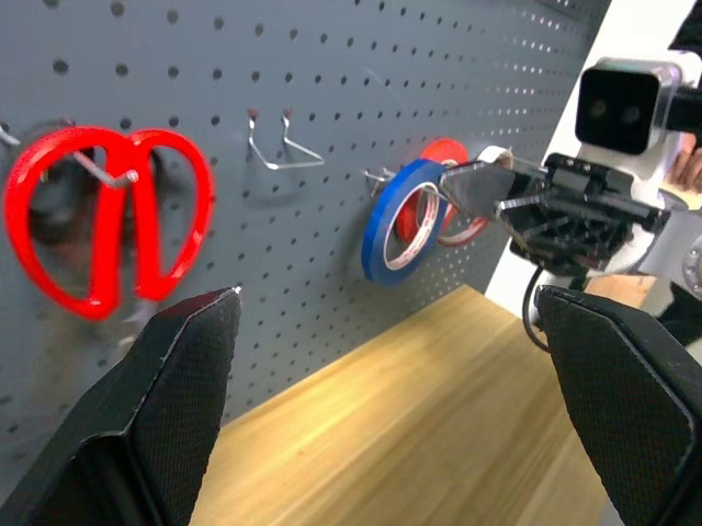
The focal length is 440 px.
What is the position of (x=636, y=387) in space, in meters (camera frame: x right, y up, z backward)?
(0.047, -0.019, -0.069)

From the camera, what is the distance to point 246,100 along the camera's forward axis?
25.5 centimetres

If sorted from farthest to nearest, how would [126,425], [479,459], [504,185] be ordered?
[479,459]
[504,185]
[126,425]

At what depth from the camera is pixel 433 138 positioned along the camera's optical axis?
418mm

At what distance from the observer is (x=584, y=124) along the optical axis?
22.6 centimetres

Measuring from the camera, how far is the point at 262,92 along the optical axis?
0.261m

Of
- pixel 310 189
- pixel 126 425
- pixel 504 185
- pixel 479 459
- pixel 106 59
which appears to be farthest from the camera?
pixel 479 459

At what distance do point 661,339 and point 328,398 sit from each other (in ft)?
1.298

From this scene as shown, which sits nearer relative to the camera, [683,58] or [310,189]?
[683,58]

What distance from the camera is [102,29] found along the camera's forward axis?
0.188 metres

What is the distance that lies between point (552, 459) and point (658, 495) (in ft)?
1.451

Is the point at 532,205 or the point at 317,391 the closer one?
the point at 532,205

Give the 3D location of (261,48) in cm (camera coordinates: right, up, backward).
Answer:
(-5.0, 12.6, -24.7)

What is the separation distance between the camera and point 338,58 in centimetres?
29.0

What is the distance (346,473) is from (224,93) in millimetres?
320

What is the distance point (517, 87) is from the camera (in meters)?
0.489

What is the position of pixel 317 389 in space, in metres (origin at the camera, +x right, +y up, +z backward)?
(-0.032, -0.127, -0.447)

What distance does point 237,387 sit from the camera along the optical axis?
0.403 meters

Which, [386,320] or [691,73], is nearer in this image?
[691,73]

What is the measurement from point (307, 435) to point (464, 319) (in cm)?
29.8

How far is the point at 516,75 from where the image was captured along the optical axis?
0.474 metres

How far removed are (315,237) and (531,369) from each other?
35.6 cm

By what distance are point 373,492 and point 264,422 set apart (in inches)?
4.59
